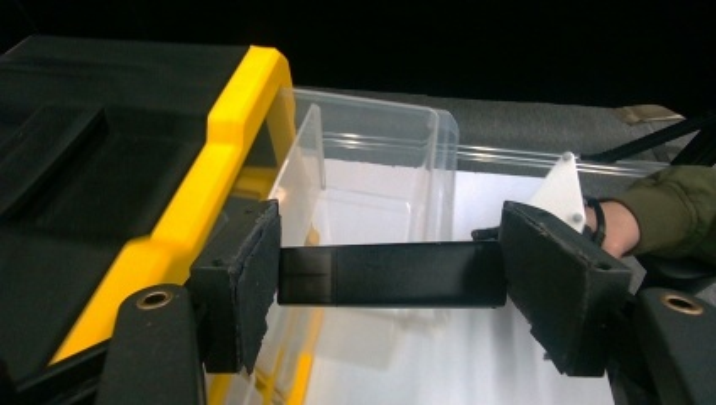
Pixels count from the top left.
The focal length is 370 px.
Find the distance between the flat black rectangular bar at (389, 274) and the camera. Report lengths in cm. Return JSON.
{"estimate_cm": 8.3}
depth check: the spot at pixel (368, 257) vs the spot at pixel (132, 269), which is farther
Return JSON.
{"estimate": "spot at pixel (132, 269)"}
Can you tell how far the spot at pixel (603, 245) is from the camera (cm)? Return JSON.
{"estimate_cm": 34.1}
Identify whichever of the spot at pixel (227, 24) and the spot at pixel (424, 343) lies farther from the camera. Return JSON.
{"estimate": "spot at pixel (227, 24)"}
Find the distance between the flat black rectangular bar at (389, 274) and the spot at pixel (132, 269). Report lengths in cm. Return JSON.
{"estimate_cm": 8.3}
